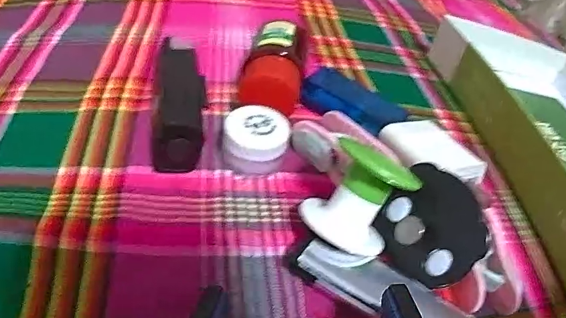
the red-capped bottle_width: 27 mm
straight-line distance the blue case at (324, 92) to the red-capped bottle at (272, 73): 35 mm
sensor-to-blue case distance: 200 mm
